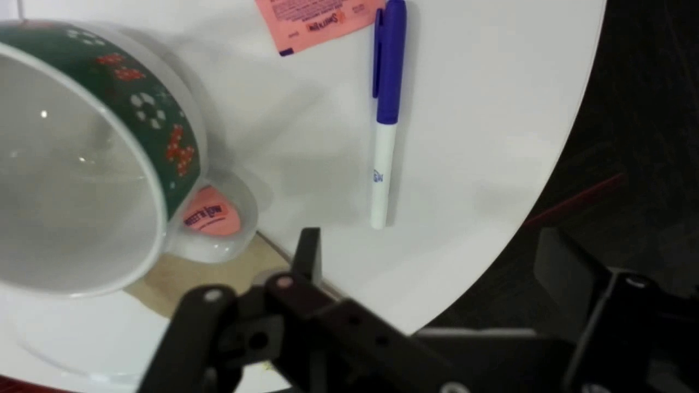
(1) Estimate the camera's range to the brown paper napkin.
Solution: 11.4 inches
